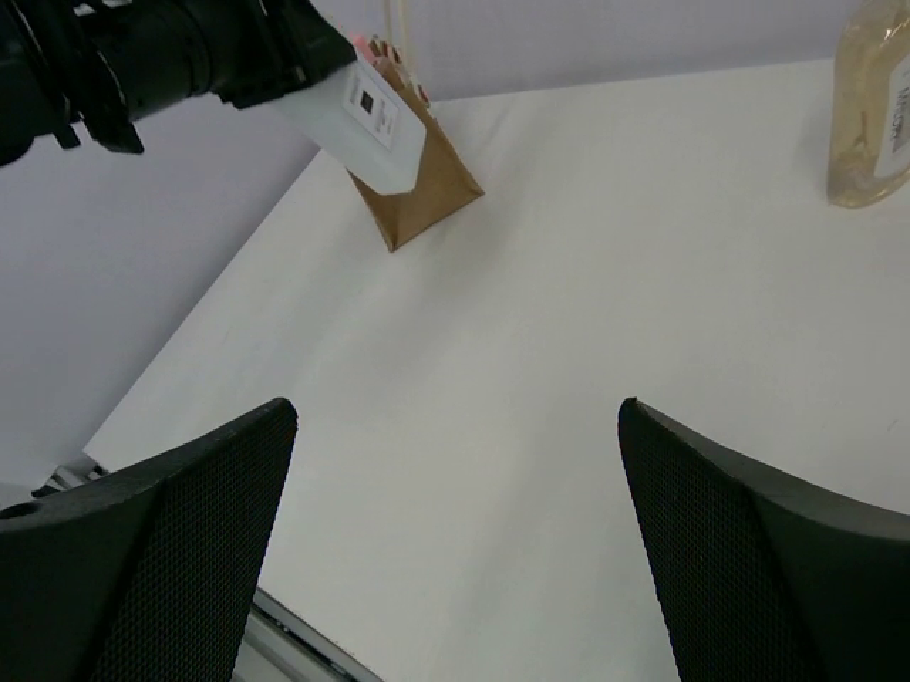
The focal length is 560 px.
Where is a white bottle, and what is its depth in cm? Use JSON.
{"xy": [351, 114], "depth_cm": 42.4}
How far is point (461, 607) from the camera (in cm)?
40.4
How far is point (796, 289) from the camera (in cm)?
43.3
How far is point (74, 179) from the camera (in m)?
0.71
